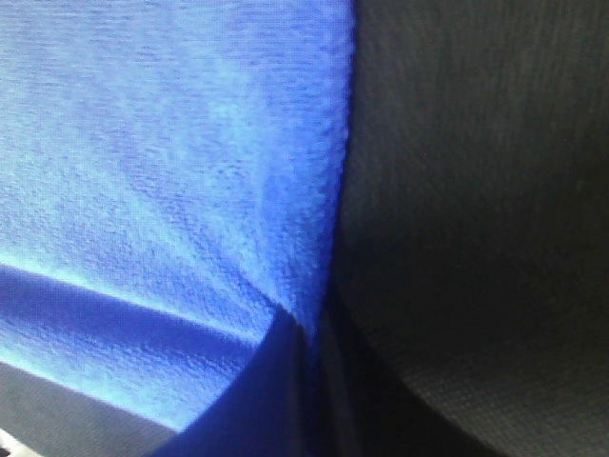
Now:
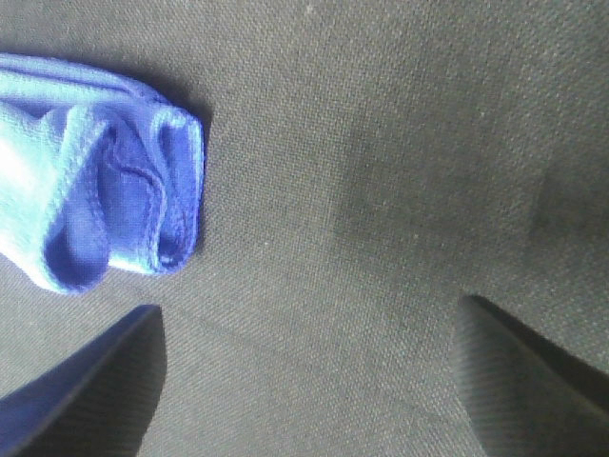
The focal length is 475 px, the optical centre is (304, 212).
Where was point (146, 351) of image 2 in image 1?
on the gripper
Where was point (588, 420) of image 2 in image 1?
on the gripper
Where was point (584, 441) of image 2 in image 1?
on the gripper
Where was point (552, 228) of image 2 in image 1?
out of view
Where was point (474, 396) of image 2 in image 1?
on the gripper
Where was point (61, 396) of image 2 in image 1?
on the gripper
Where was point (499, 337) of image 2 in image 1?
on the gripper
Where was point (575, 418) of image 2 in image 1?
on the gripper
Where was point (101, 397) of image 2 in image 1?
on the gripper
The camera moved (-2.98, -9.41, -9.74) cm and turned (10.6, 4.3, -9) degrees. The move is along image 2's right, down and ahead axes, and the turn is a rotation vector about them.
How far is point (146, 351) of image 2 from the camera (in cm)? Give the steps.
Match in image 1: it moves with the camera, so can't triangulate
Depth by eye ~ 10.6 cm
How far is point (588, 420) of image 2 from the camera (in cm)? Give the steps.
Match in image 1: it moves with the camera, so can't triangulate
Depth by eye ~ 6.8 cm
